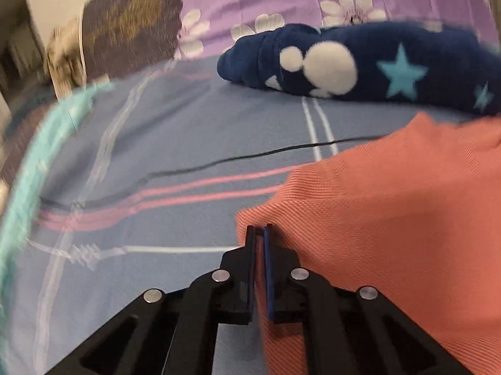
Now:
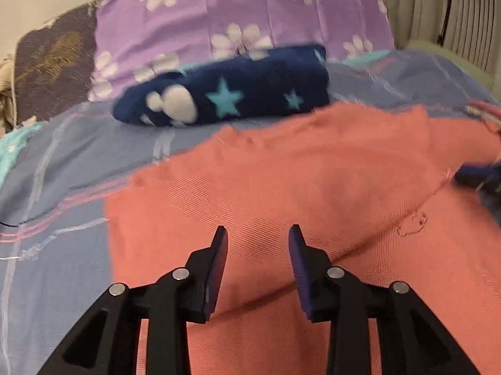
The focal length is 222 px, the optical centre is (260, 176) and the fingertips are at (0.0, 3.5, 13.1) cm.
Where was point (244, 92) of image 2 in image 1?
[428, 70]
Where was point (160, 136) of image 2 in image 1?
[303, 109]
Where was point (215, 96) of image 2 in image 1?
[390, 66]
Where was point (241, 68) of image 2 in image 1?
[421, 35]
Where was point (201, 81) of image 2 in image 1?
[361, 43]
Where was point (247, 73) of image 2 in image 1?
[427, 46]
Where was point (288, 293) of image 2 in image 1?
out of view
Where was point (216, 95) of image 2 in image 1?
[392, 65]
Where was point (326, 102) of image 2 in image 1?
out of view
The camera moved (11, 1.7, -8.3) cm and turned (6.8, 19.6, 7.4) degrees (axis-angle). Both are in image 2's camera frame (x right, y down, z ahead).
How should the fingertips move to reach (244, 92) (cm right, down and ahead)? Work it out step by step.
In image 1: (428, 70)
Lens distortion: too large to triangulate
Estimated depth ~ 28.9 cm
Right of the camera ~ -2.2 cm
Down from the camera ~ -11.4 cm
From the fingertips = (right, down, depth) - fingertips = (-2.2, -11.4, 28.9) - (0.0, 3.5, 13.1) = (-2.2, -14.9, 15.8) cm
Would the fingertips close on that exact spot? no
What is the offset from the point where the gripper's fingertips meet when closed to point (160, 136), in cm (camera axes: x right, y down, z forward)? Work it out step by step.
In image 1: (303, 109)
Lens distortion: too large to triangulate
Estimated depth ~ 31.2 cm
Right of the camera ~ -15.3 cm
Down from the camera ~ -6.1 cm
From the fingertips = (right, down, depth) - fingertips = (-15.3, -6.1, 31.2) - (0.0, 3.5, 13.1) = (-15.3, -9.6, 18.1) cm
Would the fingertips close on that exact spot? no
